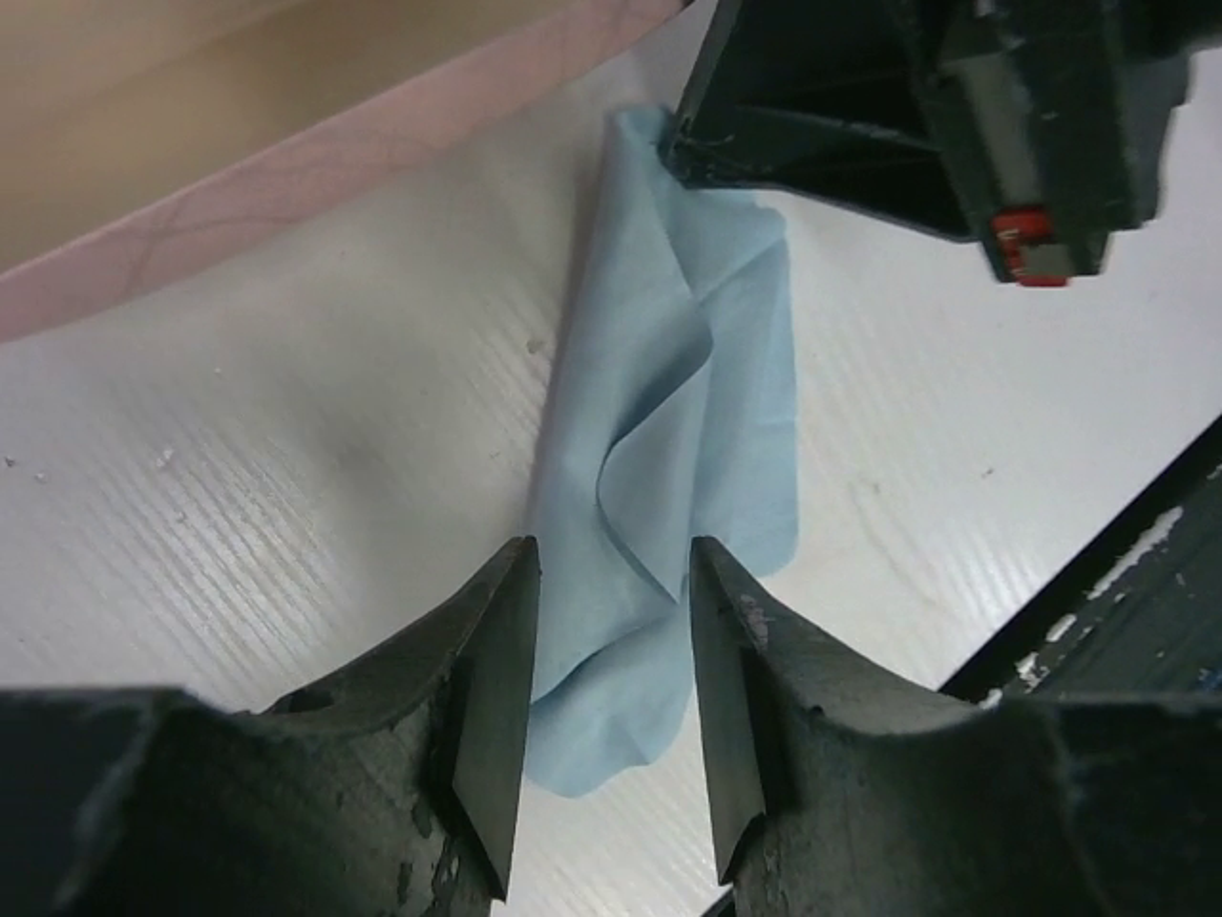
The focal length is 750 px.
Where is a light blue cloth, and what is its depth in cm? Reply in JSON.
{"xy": [669, 440], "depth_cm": 17.9}
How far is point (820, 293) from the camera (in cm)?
19.6
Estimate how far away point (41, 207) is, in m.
0.14
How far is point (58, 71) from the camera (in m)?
0.14
